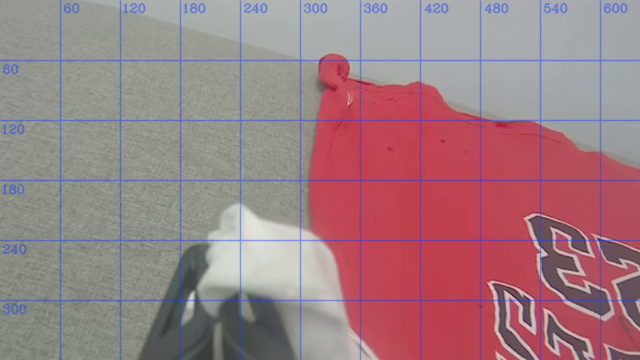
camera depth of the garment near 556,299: 0.289m
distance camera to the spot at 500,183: 0.377m
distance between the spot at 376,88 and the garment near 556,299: 0.235m
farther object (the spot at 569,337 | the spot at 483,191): The spot at 483,191
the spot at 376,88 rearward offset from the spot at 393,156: 0.094m
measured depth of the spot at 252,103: 0.365m
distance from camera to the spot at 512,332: 0.258m
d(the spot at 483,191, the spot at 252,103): 0.173m
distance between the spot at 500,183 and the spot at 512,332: 0.143m
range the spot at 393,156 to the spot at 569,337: 0.155m
